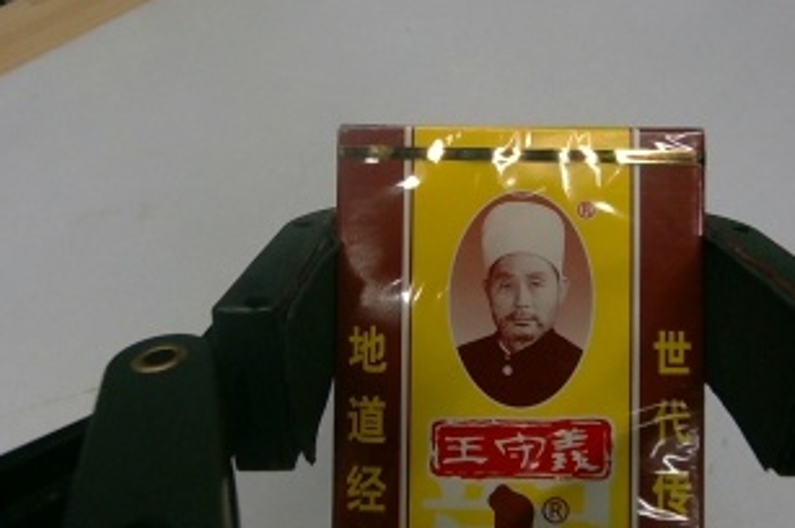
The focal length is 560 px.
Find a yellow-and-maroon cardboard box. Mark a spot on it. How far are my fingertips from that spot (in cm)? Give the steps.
Where the fingertips would meet: at (506, 255), depth ≈ 11.4 cm
Yellow-and-maroon cardboard box: at (516, 397), depth ≈ 8.5 cm
Ahead = object depth − fingertip depth = 8.5 − 11.4 = -2.9 cm
Right of the fingertips ≈ -0.1 cm
Down from the fingertips ≈ 2.0 cm
Straight-line distance = √(ahead² + right² + down²) = √((-2.9)² + (-0.1)² + 2.0²) = 3.5 cm
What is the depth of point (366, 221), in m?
0.09
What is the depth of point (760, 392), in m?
0.07
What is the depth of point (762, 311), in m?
0.07
